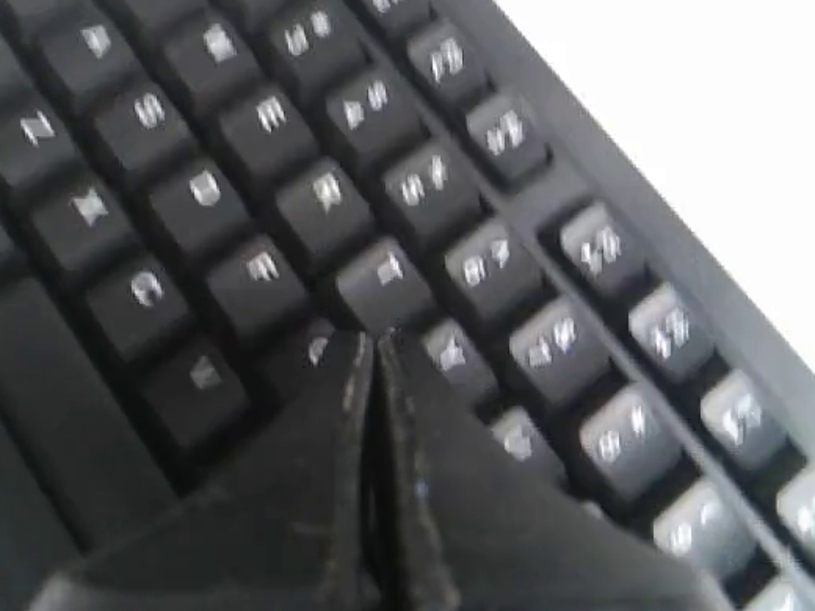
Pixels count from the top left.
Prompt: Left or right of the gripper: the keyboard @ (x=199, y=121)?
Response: left

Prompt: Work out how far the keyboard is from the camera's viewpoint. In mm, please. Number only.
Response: 154

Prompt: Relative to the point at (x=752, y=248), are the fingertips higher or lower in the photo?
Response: lower

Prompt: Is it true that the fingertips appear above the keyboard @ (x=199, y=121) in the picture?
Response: no

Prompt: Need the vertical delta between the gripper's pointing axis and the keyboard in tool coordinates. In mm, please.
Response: 37 up

